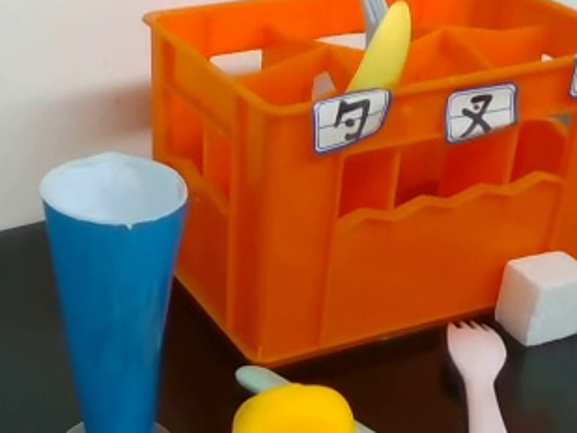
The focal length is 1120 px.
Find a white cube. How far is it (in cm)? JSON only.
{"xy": [546, 293], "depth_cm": 53.5}
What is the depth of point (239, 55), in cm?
60.5
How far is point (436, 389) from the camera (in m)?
0.53
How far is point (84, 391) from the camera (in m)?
0.46
